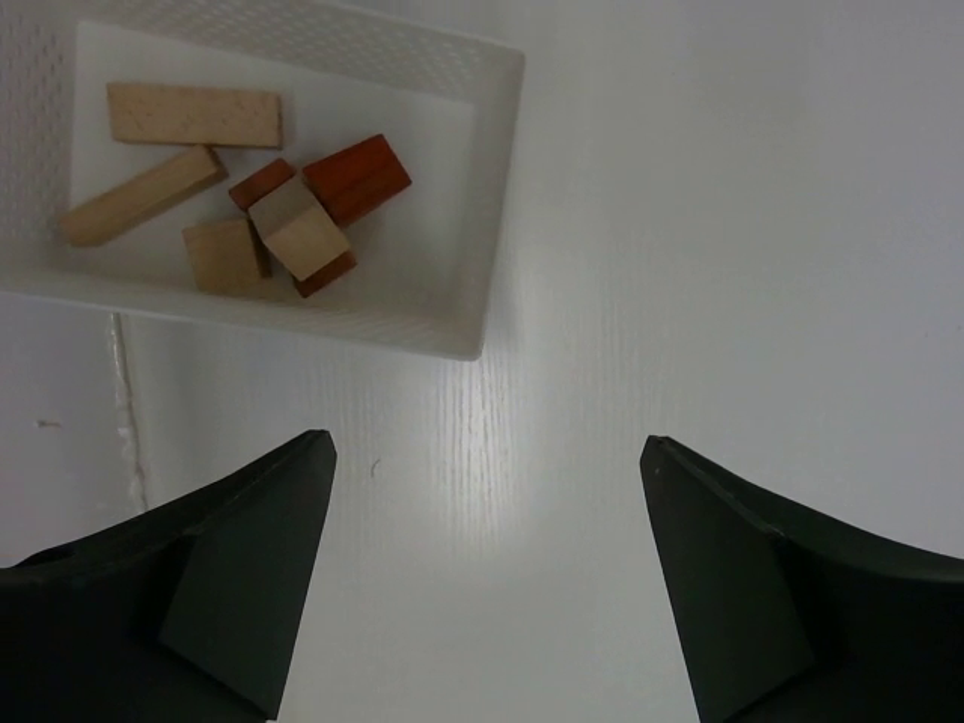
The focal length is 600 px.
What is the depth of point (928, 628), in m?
0.05
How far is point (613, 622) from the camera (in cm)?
38.3
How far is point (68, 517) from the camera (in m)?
0.33
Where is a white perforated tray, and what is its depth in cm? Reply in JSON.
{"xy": [356, 74], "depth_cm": 29.5}
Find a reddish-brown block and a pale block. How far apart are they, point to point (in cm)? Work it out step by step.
Reddish-brown block: pixel (356, 179), depth ≈ 28.4 cm
Pale block: pixel (148, 113), depth ≈ 27.6 cm
Difference across the image ≈ 10.1 cm
Depth difference = 28.4 − 27.6 = 0.8 cm
Total distance = √(difference across the image² + depth difference²) = √(10.1² + 0.8²) = 10.1 cm
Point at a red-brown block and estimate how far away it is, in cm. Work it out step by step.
Position in the image: (347, 262)
Edge pixels: (298, 290), (355, 259)
Size in pixels = √((355 − 298)² + (290 − 259)²) = 65 px
Physical size ≈ 3.1 cm
Depth = focal length × physical size / size in pixels = 600 × 3.1 / 65 = 28.6 cm
